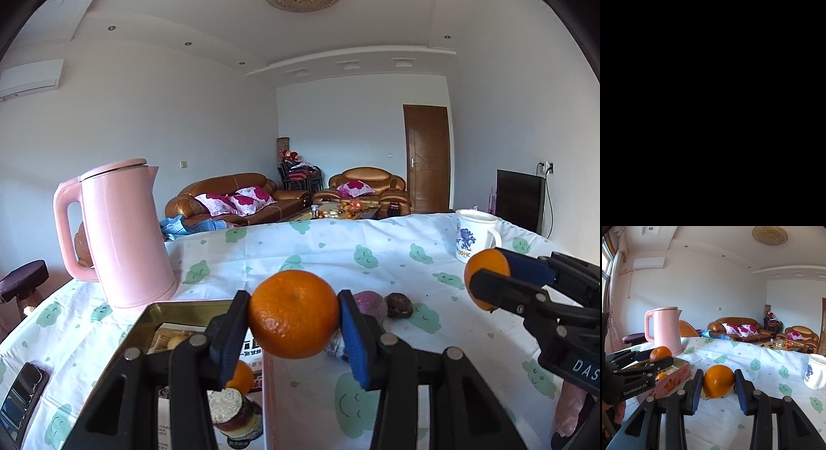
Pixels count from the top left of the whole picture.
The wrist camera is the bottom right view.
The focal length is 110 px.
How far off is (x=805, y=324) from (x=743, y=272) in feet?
9.975

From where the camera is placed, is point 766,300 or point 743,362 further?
point 766,300

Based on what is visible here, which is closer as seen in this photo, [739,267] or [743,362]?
[743,362]

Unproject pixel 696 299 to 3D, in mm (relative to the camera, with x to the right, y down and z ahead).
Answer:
(-457, -1041, 2677)

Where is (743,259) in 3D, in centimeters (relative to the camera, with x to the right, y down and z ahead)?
(92.1, -258.6, 262.7)

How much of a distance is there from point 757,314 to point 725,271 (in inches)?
82.92

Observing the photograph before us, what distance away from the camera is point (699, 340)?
1.814 ft

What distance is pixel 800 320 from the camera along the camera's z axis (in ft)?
9.788

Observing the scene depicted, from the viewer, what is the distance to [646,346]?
525mm

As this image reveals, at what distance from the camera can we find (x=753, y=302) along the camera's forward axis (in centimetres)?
379.4

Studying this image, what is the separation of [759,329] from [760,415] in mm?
3841

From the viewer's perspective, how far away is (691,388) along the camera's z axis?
0.251 ft

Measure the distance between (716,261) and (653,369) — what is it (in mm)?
3533

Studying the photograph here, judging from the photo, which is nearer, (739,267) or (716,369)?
(716,369)

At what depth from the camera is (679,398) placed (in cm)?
6.2

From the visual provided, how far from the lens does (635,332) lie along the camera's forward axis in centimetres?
199.5

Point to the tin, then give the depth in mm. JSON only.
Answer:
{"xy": [675, 381], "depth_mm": 258}

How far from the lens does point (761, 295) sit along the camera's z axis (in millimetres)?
3976

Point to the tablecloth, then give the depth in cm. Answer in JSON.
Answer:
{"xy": [777, 363], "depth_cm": 35.4}
